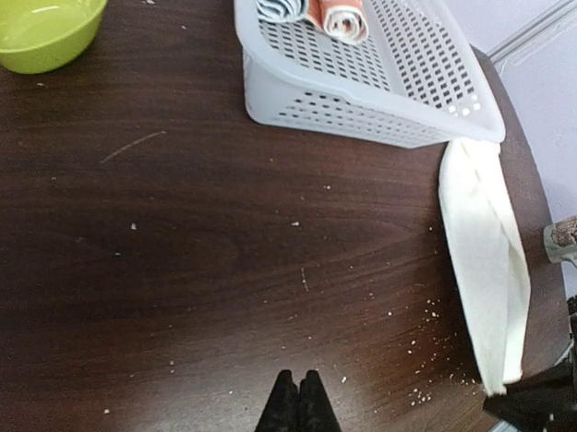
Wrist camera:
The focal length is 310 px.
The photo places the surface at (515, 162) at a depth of 46.9 cm.
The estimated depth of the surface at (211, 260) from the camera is 20.9 cm.
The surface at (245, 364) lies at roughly 19.7 cm from the camera.
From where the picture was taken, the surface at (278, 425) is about 6.2 cm away.
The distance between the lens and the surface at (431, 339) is 26.9 cm.
